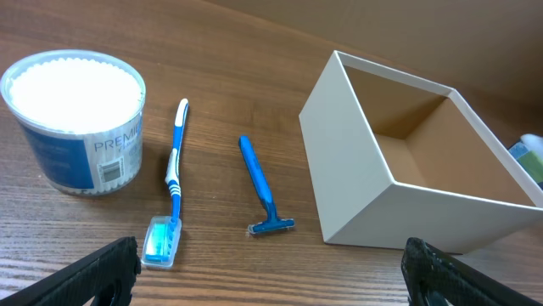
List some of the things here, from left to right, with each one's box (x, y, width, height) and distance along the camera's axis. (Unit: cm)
blue toothbrush: [142, 99, 46, 170]; 20.9 cm
blue razor: [238, 135, 57, 100]; 25.2 cm
white cardboard box: [299, 51, 244, 202]; 39.9 cm

